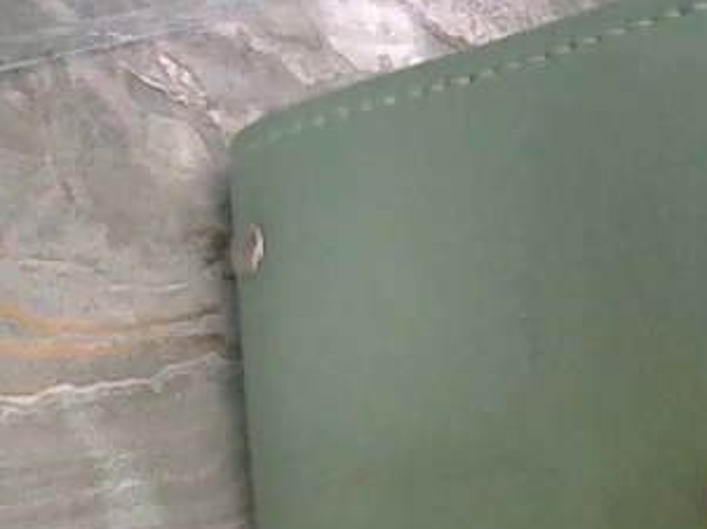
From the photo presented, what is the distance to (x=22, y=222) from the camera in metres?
0.096

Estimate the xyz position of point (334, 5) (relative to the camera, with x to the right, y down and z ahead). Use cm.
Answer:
(-0.3, -3.8, 13.8)

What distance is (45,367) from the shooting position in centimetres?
9.2

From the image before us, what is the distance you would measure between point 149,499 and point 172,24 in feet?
0.192

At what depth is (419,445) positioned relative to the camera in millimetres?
95

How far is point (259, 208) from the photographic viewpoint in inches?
4.25

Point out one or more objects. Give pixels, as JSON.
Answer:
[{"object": "card holder", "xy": [621, 299]}]

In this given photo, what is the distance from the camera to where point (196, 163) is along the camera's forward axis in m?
0.112

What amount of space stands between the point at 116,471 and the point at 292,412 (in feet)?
0.064

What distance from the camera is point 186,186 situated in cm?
11.0

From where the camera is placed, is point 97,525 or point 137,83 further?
point 137,83

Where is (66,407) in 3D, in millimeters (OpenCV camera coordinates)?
(-28, 14, 92)

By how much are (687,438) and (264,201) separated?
0.177ft

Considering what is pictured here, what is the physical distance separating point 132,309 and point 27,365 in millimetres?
13

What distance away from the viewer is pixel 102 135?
0.346 ft

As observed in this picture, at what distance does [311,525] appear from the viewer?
0.326ft
